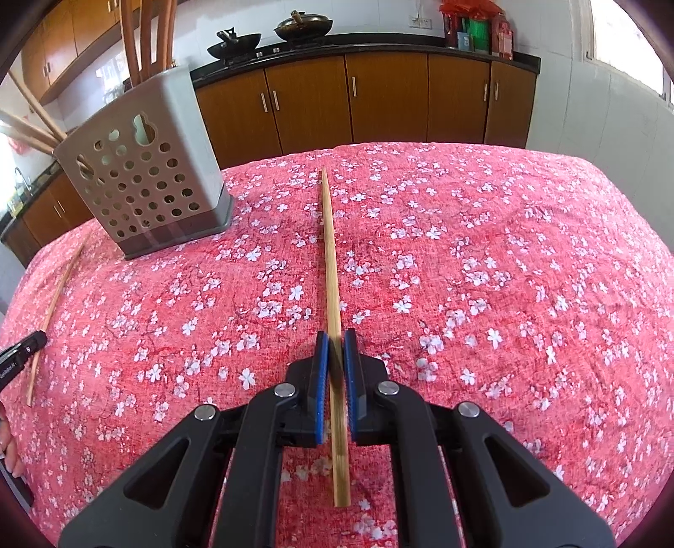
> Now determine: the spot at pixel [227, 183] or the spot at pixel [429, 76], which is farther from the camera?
The spot at pixel [429, 76].
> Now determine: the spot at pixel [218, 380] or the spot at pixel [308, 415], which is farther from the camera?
The spot at pixel [218, 380].
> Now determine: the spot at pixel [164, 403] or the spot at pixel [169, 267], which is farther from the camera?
The spot at pixel [169, 267].
